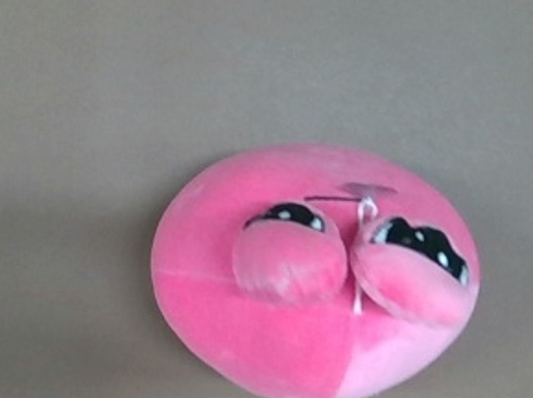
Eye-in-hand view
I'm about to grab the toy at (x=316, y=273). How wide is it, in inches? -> around 6.3 in
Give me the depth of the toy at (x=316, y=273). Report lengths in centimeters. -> around 28.8 cm
